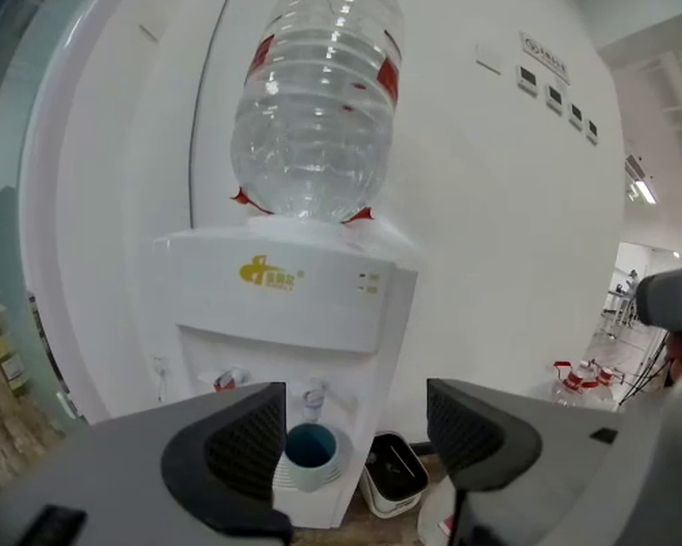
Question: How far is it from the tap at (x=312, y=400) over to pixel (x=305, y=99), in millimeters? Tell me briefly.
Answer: 353 millimeters or so.

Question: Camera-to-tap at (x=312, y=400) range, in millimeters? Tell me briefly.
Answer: Roughly 215 millimeters from the viewpoint.

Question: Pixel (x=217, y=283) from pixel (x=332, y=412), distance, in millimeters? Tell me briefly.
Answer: Roughly 252 millimeters.

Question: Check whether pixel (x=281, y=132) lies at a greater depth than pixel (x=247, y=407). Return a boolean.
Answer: True

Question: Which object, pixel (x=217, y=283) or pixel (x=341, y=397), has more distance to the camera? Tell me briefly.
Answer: Pixel (x=341, y=397), it's more distant.

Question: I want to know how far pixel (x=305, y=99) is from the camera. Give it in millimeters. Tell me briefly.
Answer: It's 199 millimeters away.

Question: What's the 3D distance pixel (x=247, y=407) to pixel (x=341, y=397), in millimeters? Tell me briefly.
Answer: Close to 259 millimeters.

